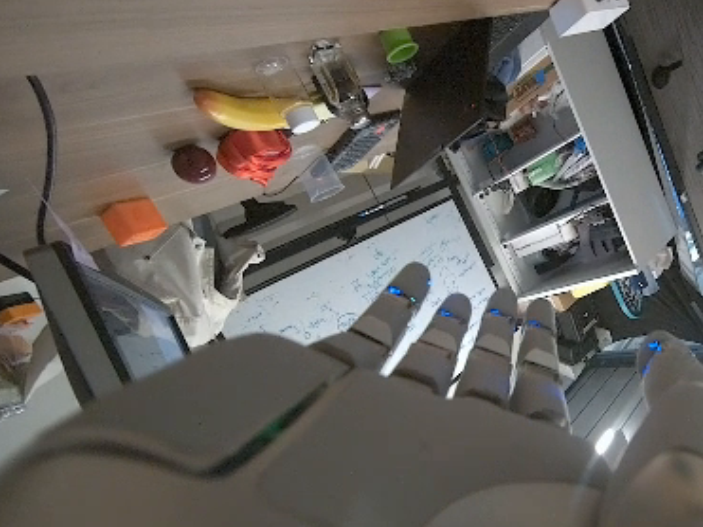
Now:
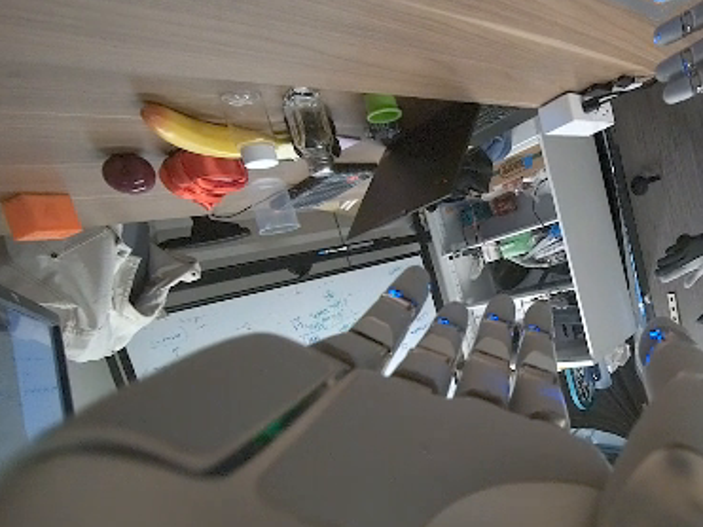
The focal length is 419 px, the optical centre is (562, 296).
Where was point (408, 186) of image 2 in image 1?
[433, 126]
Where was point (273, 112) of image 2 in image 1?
[303, 74]
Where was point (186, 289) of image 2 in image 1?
[259, 269]
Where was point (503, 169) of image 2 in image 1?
[516, 92]
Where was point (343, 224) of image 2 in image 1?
[377, 182]
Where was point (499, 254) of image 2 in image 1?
[528, 183]
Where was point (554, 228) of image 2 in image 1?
[578, 142]
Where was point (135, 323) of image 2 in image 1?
[225, 307]
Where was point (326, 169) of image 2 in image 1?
[363, 119]
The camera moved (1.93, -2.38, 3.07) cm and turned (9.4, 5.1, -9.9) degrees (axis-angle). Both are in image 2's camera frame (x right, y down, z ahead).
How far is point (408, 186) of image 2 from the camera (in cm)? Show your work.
In image 1: (433, 126)
Lens distortion: small, but non-square pixels can throw off triangulation
Estimated depth: about 69.1 cm
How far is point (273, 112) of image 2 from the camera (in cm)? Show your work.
In image 1: (303, 74)
Lens distortion: small, but non-square pixels can throw off triangulation
Estimated depth: about 57.4 cm
